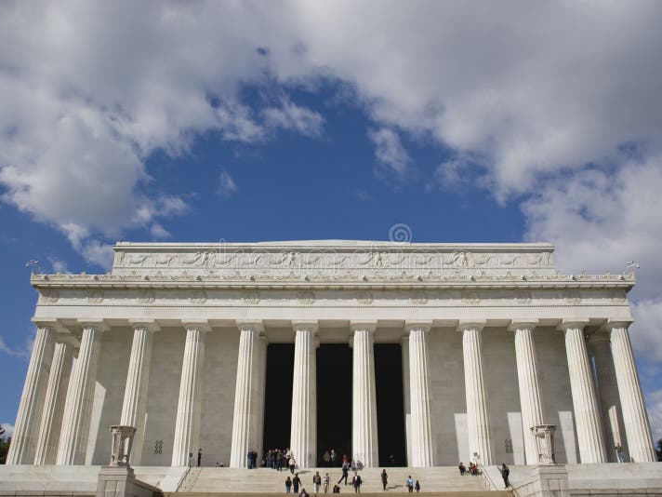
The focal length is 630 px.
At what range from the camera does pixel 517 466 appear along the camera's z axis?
3796cm

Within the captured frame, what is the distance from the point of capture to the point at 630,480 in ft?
116

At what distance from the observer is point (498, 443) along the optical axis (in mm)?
43641

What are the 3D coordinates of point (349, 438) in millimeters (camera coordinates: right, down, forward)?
(1375, 14378, 47699)

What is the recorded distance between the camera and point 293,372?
47.7 m

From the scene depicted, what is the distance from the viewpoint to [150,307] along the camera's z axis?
44293 millimetres

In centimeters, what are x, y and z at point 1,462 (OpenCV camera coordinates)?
(-3294, 2134, 6372)

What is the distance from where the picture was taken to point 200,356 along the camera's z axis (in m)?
43.6

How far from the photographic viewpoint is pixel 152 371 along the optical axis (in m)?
45.9

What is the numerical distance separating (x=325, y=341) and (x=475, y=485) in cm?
1624

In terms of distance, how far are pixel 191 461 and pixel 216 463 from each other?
3284 mm

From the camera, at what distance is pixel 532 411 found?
41580mm

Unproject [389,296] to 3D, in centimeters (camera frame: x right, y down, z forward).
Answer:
(408, 337, 4425)

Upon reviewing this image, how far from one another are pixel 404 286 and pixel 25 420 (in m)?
26.6

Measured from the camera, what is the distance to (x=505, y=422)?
145 ft

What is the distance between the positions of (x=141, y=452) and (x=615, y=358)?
33.0 meters

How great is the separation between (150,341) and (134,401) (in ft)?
14.1

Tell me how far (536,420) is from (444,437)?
6.46 metres
